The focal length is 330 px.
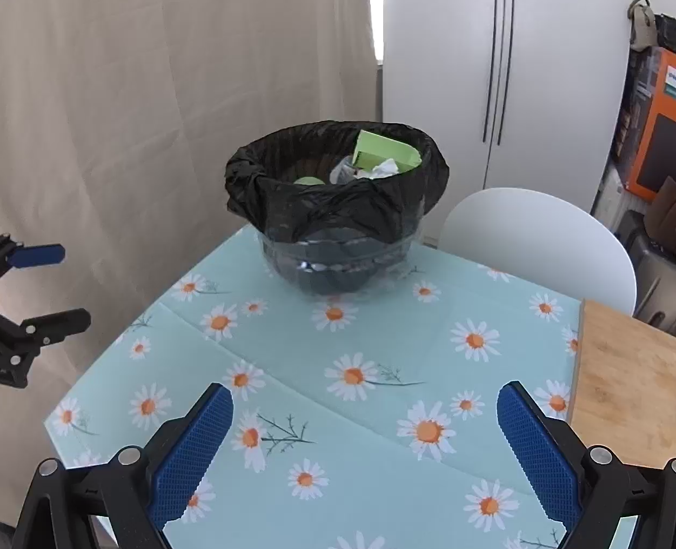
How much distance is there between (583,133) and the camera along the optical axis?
0.927 metres

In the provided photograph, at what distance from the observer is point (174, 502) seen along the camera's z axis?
6.3cm

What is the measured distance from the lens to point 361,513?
0.806ft

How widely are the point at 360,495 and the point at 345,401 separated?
10.5cm

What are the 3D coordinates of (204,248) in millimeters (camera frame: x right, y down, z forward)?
(-338, -68, 796)

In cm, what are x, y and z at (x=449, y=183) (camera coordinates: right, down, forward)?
(49.7, -41.5, 141.2)

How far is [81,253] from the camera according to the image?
19.69 inches

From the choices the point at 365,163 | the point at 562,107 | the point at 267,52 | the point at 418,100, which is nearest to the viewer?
the point at 365,163

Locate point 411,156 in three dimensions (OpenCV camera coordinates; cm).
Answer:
(9.5, -15.7, 41.4)

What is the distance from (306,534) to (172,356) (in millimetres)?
281

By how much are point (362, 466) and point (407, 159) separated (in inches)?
14.37

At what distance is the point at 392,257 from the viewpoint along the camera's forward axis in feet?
1.313

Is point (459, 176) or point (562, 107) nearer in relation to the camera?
point (562, 107)

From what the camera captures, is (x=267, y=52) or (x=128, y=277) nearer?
(x=128, y=277)

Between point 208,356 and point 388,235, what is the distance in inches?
10.50

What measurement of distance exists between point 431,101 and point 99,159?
1217mm

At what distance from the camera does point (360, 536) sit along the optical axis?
228mm

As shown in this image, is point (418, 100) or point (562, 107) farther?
point (418, 100)

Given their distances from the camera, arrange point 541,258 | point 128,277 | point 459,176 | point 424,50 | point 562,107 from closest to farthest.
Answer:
point 541,258, point 128,277, point 562,107, point 424,50, point 459,176

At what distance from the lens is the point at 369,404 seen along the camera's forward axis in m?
0.332

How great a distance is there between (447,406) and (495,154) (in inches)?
47.78

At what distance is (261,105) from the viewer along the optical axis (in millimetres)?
791

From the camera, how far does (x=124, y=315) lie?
0.626m
